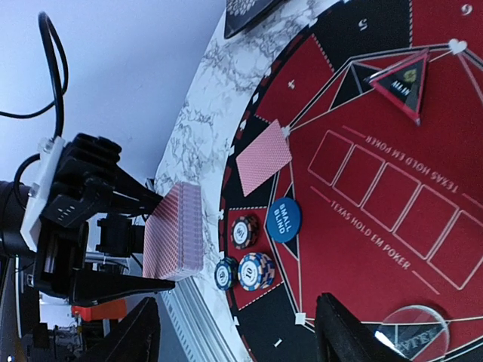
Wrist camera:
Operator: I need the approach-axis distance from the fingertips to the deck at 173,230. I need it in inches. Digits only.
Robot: 2.8
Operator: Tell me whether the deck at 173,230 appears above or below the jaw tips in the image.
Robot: above
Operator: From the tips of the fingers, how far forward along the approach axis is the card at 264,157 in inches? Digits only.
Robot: 9.4
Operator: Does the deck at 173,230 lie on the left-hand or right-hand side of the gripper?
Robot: left
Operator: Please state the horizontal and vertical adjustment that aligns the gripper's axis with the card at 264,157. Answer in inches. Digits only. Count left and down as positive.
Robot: [-1.4, 1.1]
